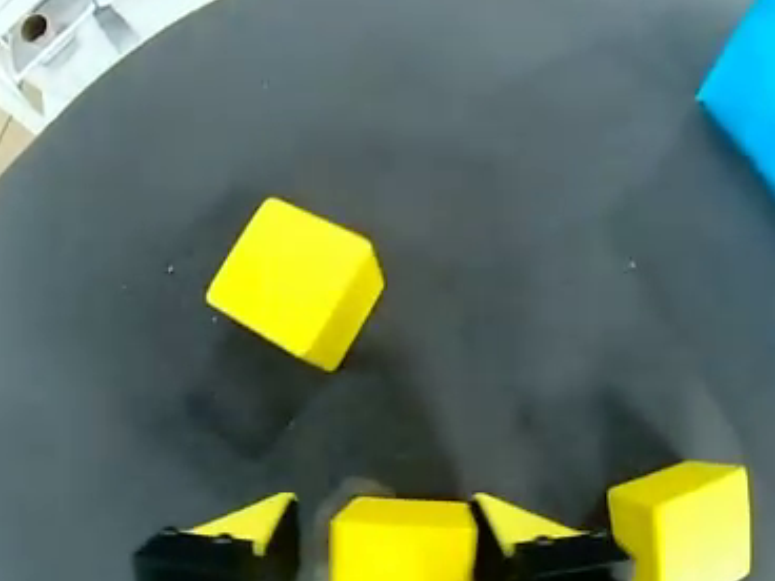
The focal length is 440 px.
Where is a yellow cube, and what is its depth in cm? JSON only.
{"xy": [300, 281], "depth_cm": 9.8}
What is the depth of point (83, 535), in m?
0.120
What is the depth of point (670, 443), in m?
0.109
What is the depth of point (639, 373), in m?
0.115
